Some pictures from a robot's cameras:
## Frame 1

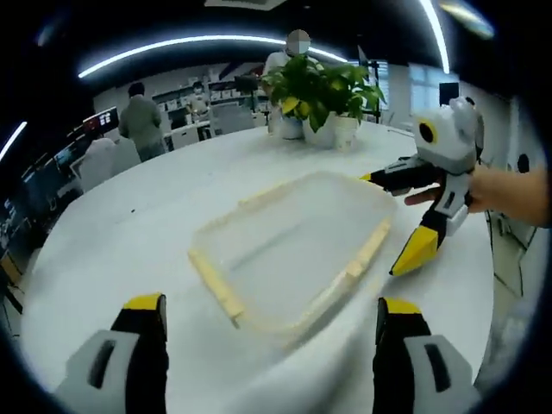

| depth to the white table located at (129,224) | 27.7 cm |
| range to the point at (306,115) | 45.6 cm |
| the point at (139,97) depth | 141.3 cm |
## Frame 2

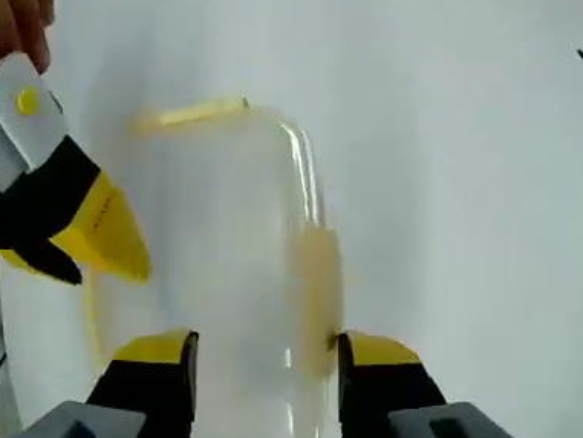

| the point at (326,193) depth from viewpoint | 20.0 cm |
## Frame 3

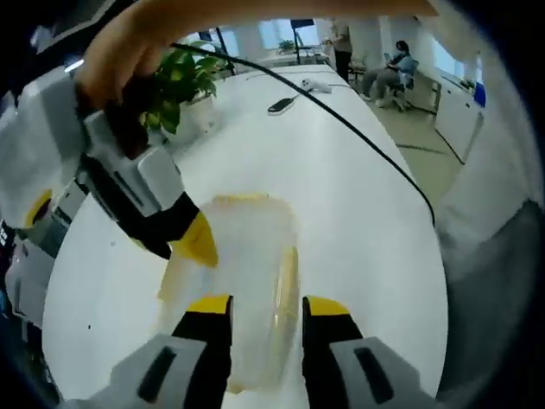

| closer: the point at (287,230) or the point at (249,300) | the point at (249,300) |
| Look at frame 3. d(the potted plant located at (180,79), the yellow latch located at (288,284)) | 50.1 cm |
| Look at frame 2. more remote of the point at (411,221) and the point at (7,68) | the point at (411,221) |
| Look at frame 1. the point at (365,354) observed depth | 10.0 cm |
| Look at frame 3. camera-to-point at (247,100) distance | 65.2 cm |
